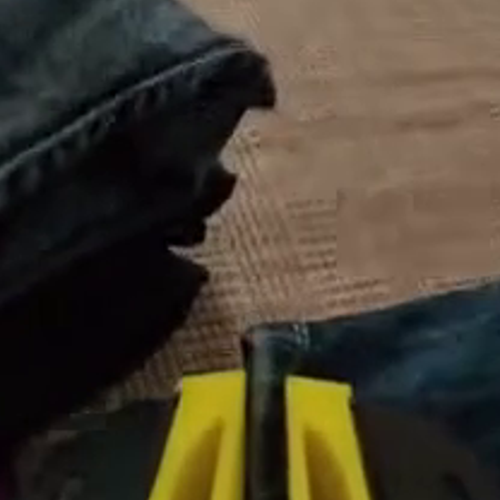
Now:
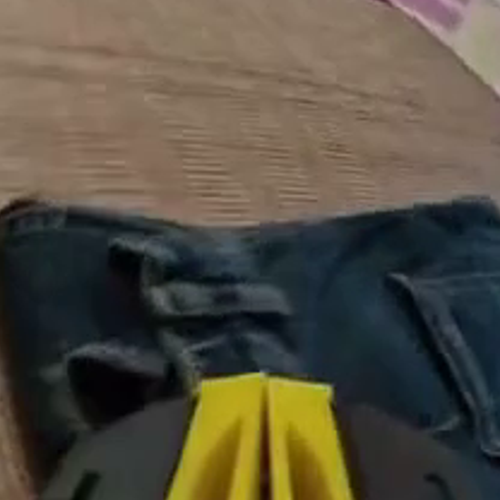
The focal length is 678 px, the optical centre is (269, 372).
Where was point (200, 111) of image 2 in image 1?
out of view
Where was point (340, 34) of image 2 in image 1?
out of view
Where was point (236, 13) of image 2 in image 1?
out of view
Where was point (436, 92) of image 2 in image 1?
out of view
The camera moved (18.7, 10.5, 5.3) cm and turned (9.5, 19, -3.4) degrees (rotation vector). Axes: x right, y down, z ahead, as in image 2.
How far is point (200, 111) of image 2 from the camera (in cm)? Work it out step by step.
In image 1: out of view, so can't triangulate
Depth ~ 45.1 cm
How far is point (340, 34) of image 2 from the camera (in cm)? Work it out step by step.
In image 1: out of view, so can't triangulate
Depth ~ 68.9 cm
